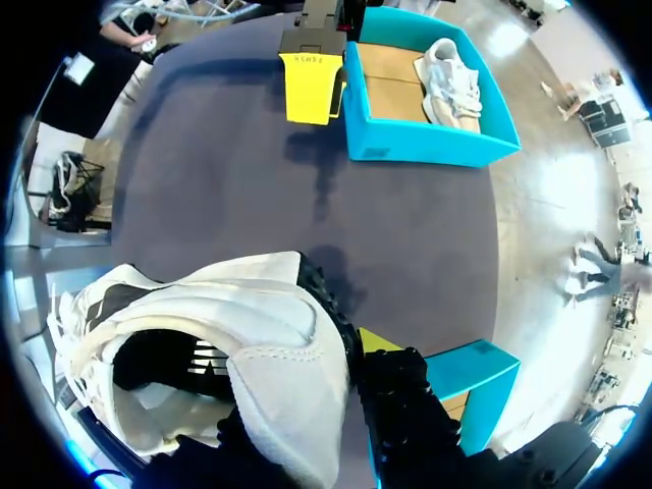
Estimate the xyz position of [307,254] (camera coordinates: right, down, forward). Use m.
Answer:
(-0.057, 0.006, 0.367)

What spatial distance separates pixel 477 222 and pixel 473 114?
0.750 ft

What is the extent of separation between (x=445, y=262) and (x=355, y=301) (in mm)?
195

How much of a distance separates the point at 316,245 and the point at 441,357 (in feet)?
1.151

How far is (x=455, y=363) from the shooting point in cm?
34.4

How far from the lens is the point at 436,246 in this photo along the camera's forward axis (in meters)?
0.386

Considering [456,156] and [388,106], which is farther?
[388,106]

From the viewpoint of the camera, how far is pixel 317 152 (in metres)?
0.362

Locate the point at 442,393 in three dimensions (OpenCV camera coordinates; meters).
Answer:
(0.167, 0.235, 0.264)

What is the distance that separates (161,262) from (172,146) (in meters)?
0.264

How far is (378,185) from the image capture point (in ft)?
1.224

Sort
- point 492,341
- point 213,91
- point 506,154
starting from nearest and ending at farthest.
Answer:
point 506,154
point 213,91
point 492,341

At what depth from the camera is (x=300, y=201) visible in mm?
363

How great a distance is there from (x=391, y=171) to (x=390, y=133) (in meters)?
0.120

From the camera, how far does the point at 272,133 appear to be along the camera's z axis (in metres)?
0.354

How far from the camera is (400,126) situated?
23.6cm

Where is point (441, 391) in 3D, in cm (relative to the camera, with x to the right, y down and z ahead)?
(16.8, 23.5, 27.1)

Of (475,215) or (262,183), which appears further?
(475,215)

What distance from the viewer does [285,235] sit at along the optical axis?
363mm

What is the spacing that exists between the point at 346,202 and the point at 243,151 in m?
0.224

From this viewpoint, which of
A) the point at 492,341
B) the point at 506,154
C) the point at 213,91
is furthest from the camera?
the point at 492,341

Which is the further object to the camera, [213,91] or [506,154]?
[213,91]

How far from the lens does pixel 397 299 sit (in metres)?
0.384
